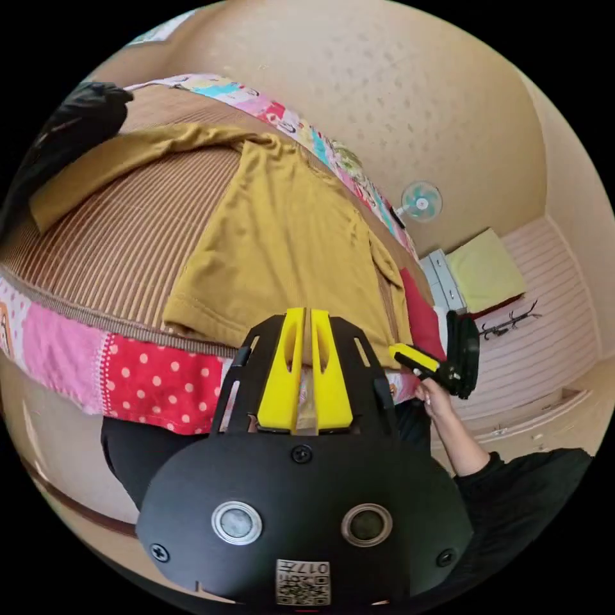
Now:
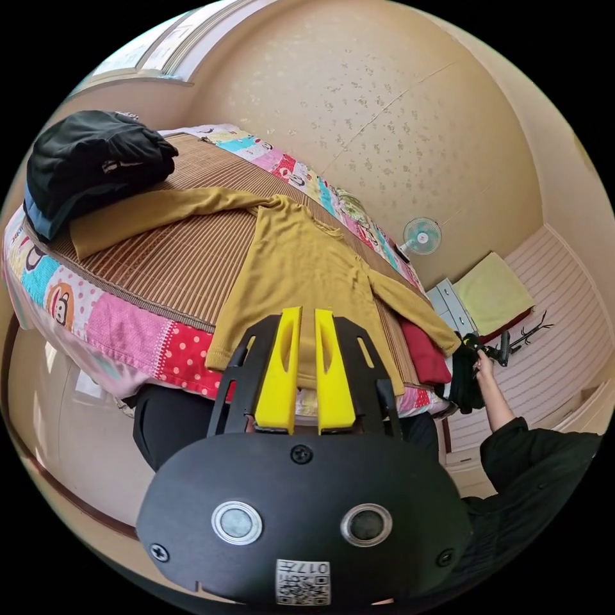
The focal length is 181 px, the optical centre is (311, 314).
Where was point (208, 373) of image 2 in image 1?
[167, 406]
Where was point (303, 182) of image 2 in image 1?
[294, 129]
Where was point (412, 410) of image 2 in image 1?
[406, 398]
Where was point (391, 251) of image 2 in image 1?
[388, 214]
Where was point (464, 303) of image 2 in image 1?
[456, 276]
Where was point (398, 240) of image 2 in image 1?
[394, 203]
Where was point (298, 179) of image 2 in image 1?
[288, 126]
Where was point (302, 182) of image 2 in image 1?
[292, 130]
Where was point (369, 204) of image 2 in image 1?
[367, 160]
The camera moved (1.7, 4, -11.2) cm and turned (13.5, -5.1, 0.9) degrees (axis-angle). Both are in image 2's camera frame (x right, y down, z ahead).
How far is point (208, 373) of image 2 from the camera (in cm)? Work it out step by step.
In image 1: (167, 406)
Lens distortion: too large to triangulate
Depth by eye ≈ 23.5 cm
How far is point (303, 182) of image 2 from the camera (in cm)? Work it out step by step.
In image 1: (294, 129)
Lens distortion: too large to triangulate
Depth by eye ≈ 111.5 cm
